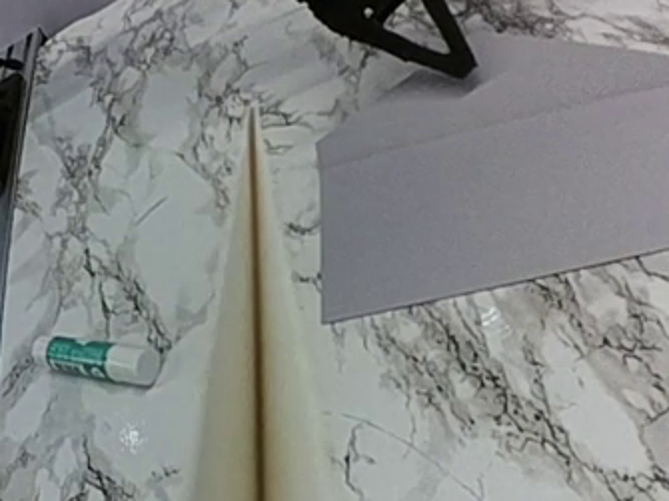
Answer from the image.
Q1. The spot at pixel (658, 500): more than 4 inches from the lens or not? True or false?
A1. true

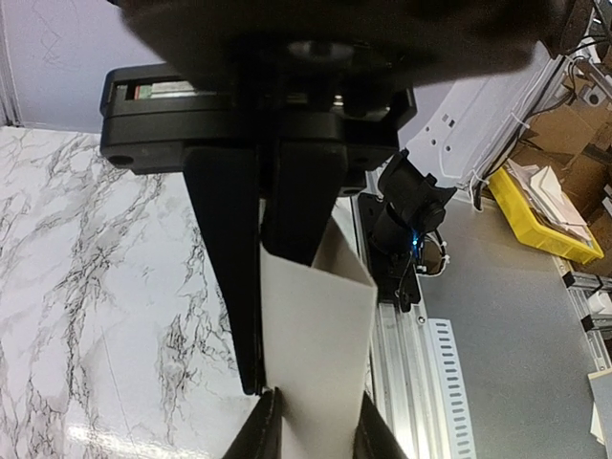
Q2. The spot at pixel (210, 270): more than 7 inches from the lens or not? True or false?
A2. true

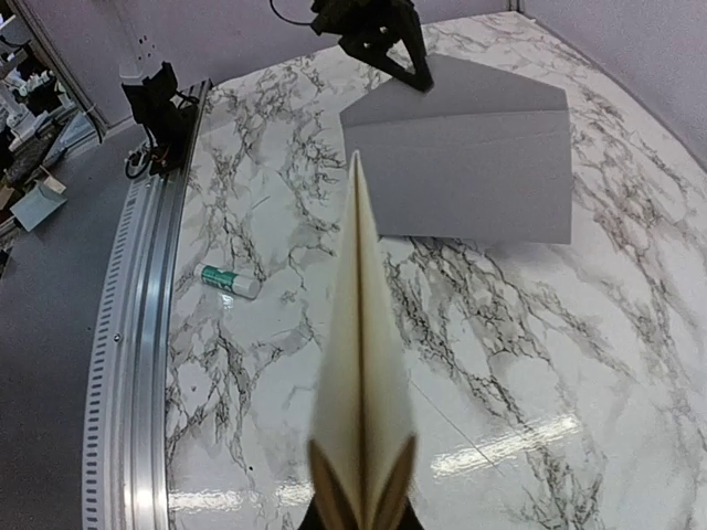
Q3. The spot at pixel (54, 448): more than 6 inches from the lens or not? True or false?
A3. true

